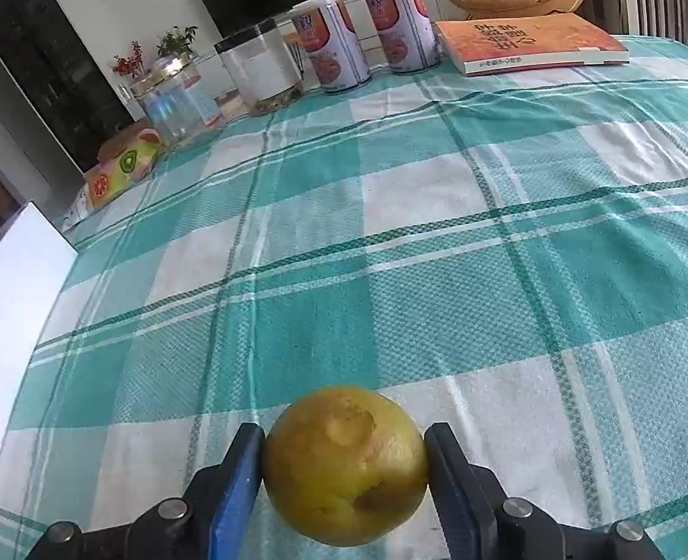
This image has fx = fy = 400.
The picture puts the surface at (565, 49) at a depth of 12.6 inches.
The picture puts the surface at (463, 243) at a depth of 8.2 inches.
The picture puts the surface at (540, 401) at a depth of 5.4 inches.
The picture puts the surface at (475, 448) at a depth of 5.3 inches.
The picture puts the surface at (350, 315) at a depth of 7.9 inches.
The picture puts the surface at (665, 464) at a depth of 3.9 inches.
